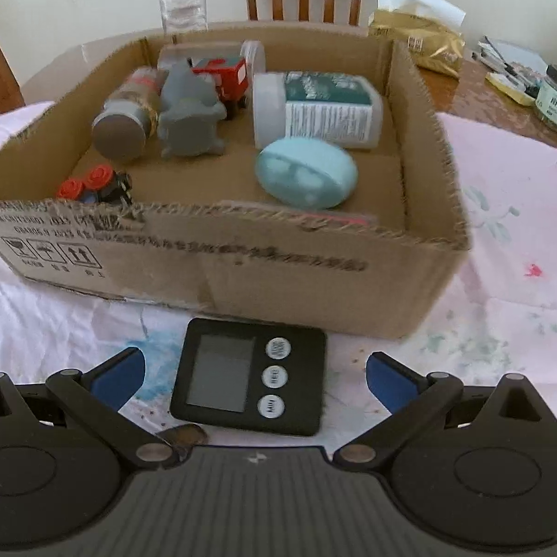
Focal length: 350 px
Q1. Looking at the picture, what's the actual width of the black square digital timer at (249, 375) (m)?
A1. About 0.068 metres

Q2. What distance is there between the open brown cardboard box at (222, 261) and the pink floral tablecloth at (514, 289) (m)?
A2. About 0.180 metres

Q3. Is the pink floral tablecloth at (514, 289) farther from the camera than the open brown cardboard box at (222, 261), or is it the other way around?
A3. The pink floral tablecloth

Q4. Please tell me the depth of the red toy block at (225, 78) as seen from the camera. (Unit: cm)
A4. About 22.2 centimetres

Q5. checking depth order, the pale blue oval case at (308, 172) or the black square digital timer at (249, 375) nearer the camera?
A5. The black square digital timer

